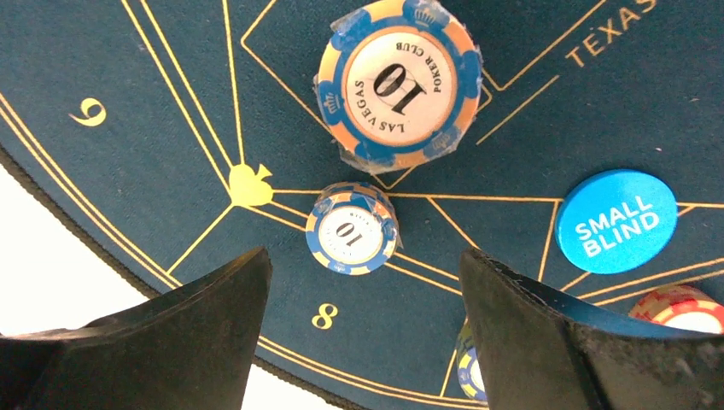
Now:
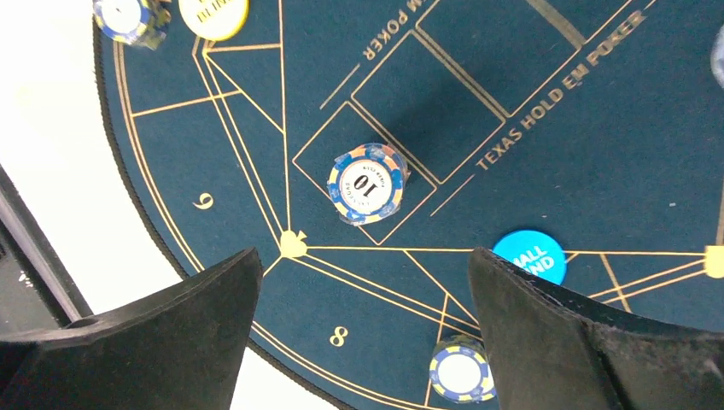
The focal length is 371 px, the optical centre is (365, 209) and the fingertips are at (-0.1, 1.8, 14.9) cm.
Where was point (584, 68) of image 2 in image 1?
out of view
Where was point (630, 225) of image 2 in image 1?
out of view
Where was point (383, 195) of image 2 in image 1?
[439, 111]
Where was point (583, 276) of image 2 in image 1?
[693, 240]
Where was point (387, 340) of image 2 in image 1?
[394, 321]
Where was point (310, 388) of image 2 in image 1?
[285, 377]
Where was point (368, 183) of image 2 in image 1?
[406, 84]
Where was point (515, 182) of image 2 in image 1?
[625, 90]
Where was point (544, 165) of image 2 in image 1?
[680, 61]
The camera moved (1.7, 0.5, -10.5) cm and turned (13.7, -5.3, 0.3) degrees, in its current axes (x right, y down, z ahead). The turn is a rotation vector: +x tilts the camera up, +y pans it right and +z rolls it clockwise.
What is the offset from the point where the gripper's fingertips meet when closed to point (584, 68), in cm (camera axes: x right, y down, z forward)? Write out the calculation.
Same point in image 1: out of view, so can't triangulate
Depth ≈ 23.4 cm
Right of the camera ≈ 14.0 cm
Down from the camera ≈ -9.0 cm
From the fingertips = (right, down, depth) - fingertips = (14.0, -9.0, 23.4) - (-0.1, 1.8, 14.9) = (14.1, -10.8, 8.5) cm
Would closing now pinch that exact spot? no
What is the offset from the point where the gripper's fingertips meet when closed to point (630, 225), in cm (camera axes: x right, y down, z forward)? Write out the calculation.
Same point in image 1: out of view, so can't triangulate
Depth ≈ 24.3 cm
Right of the camera ≈ 17.6 cm
Down from the camera ≈ 1.1 cm
From the fingertips = (right, down, depth) - fingertips = (17.6, 1.1, 24.3) - (-0.1, 1.8, 14.9) = (17.7, -0.7, 9.4) cm
Would closing now pinch that exact spot? no
